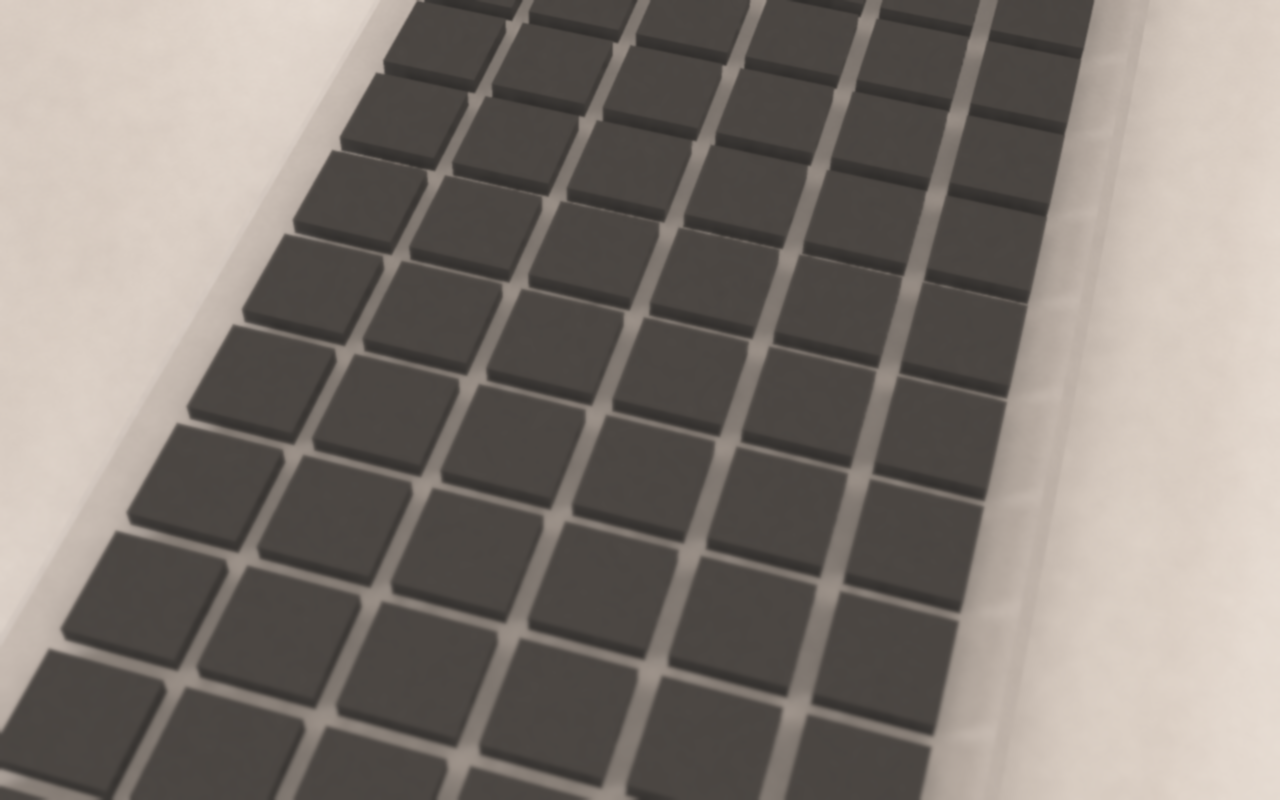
What's the depth of the surface at [543, 242] in this frame?
A) 14.5 cm
B) 28.2 cm
Answer: B
Which is further off, the surface at [873, 19] or the surface at [720, 386]?
A) the surface at [720, 386]
B) the surface at [873, 19]
Answer: B
Give me the depth of the surface at [997, 80].
A) 6.5 cm
B) 14.1 cm
C) 66.5 cm
D) 30.6 cm
Answer: D
What's the z-distance of the surface at [82, 627] from the camera?
A) 23.9 cm
B) 16.5 cm
C) 11.4 cm
Answer: A
i need the depth for the surface at [1110, 271]
A) 30.3 cm
B) 17.0 cm
Answer: A
